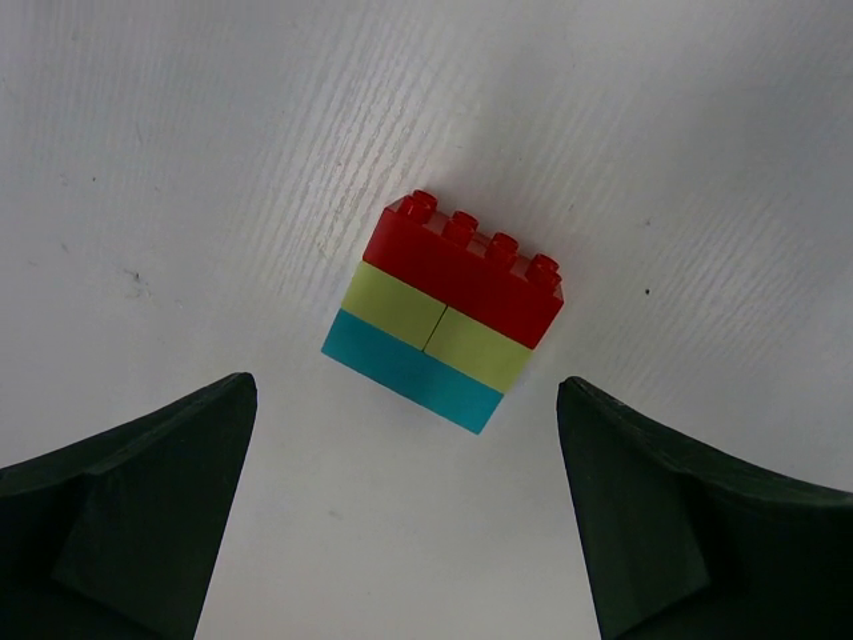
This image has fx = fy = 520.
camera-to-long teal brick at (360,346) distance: 180 mm
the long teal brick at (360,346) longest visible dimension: 63 mm
